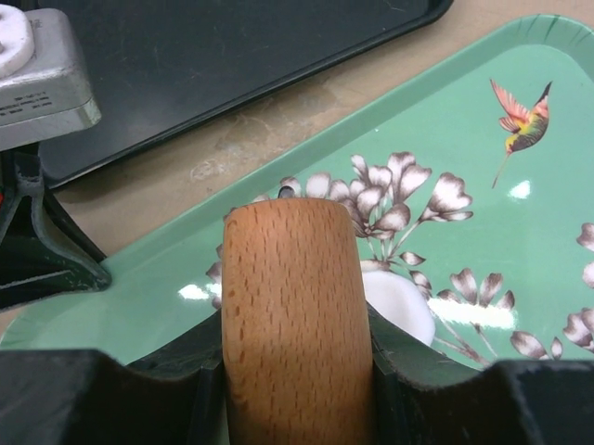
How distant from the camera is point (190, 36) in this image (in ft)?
1.015

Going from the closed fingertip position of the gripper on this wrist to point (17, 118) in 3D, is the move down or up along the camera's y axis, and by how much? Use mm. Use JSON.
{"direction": "up", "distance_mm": 62}

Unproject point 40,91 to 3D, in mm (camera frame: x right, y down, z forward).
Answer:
(-80, -41, 127)

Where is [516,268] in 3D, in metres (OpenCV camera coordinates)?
(0.139, 0.029, 0.250)

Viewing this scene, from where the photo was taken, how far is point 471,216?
0.259 metres

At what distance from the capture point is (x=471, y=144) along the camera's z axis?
269 millimetres

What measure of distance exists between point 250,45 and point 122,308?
20.9 cm

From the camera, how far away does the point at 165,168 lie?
0.291m

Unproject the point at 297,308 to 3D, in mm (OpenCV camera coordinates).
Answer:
(0, 18, 84)

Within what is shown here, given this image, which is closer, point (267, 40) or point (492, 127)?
point (492, 127)

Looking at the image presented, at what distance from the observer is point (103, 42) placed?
0.317 metres

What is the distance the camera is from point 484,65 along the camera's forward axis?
0.914ft

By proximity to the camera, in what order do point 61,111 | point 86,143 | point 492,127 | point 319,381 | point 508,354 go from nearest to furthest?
point 319,381, point 61,111, point 508,354, point 492,127, point 86,143

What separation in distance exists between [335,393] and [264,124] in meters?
0.235

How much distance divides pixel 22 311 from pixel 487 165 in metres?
0.325

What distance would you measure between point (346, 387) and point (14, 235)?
0.589 feet

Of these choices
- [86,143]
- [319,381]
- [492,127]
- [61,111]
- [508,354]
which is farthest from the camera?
[86,143]

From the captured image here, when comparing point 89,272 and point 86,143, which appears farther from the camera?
point 86,143

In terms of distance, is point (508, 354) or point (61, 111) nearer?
point (61, 111)

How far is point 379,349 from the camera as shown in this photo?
87 millimetres

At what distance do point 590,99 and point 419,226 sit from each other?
0.146 m

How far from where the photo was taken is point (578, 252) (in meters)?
0.247

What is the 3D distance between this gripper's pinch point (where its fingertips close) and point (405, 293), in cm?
11.9

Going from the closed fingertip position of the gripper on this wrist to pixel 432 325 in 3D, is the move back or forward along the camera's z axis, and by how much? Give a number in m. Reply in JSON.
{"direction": "forward", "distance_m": 0.094}

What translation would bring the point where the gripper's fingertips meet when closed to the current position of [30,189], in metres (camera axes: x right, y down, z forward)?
(-0.110, -0.042, 0.017)

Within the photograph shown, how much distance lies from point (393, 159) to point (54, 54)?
7.99 inches

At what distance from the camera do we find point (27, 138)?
14.0 cm
